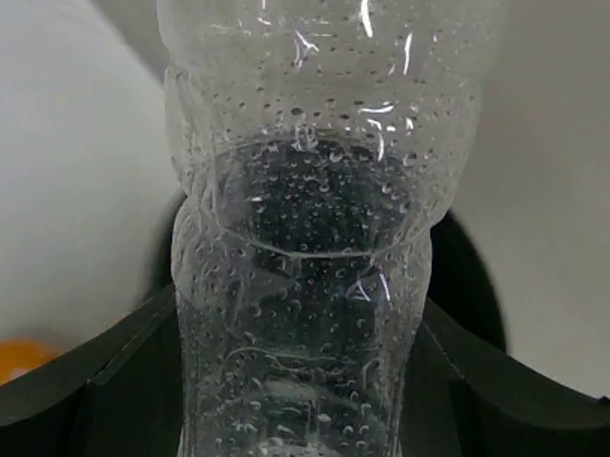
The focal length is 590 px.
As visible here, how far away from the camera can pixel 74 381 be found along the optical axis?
0.086 meters

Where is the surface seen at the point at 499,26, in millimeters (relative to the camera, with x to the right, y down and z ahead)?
(140, -146, 420)

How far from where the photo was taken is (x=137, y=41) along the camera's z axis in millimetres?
680

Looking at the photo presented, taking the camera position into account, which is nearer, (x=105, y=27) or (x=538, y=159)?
(x=538, y=159)

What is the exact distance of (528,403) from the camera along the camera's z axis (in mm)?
72

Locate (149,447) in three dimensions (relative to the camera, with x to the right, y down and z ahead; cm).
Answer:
(-2.8, 3.9, 10.7)

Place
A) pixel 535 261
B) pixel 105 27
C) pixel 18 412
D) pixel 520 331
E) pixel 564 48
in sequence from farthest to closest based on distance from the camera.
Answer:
pixel 105 27 > pixel 520 331 > pixel 535 261 > pixel 564 48 > pixel 18 412

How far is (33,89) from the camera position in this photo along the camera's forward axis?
60.5 centimetres

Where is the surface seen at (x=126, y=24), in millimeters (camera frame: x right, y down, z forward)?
(-205, -234, 675)

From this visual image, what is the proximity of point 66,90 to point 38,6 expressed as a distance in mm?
112

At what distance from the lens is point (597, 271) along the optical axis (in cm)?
47.8

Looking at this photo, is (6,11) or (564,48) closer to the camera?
(564,48)

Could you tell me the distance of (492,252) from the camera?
0.531m

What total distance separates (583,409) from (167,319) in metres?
0.078

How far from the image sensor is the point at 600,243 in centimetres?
46.3

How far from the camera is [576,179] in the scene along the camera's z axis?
1.467 feet

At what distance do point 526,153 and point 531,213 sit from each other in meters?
0.054

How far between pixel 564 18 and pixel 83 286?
452 mm

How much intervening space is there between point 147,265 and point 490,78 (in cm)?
35.9

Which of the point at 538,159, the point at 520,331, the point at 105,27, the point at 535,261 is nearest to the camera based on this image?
the point at 538,159

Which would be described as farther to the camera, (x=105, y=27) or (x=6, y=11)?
(x=105, y=27)

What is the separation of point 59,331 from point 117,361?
470 millimetres

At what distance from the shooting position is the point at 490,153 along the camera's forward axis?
0.480m
